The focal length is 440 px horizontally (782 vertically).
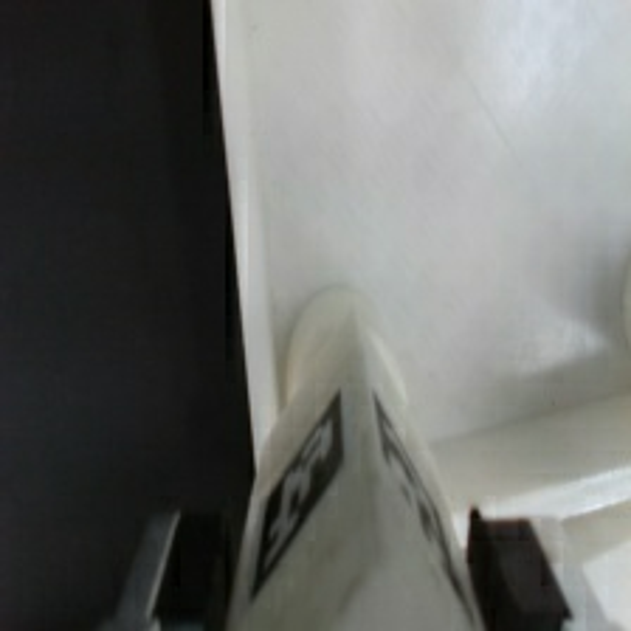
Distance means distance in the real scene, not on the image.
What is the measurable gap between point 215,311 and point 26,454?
2.57 inches

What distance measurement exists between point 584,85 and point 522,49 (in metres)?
0.02

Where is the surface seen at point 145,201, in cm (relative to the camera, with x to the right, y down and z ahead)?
(-5.2, -1.8, 13.4)

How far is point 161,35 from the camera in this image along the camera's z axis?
0.13 m

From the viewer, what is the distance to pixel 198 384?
0.14 metres

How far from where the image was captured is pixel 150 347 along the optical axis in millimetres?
140

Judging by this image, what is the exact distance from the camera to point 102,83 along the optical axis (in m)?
0.13

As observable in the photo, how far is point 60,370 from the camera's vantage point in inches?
5.45

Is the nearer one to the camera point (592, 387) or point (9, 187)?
point (9, 187)

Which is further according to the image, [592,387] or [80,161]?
[592,387]

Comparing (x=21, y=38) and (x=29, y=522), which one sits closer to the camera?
(x=21, y=38)

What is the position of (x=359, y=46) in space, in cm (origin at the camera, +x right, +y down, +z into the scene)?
(1.2, -4.5, 13.4)

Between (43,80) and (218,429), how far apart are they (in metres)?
0.08

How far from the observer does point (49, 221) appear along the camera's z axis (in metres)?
0.13

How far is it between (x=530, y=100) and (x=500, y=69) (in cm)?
1.2

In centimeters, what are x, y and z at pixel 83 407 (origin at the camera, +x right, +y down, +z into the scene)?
(-7.5, 1.7, 14.1)

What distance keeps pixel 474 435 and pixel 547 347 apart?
0.04 metres

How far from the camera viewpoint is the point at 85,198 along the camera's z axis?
0.432 ft

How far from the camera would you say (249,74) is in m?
0.13

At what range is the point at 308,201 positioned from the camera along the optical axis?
132 mm
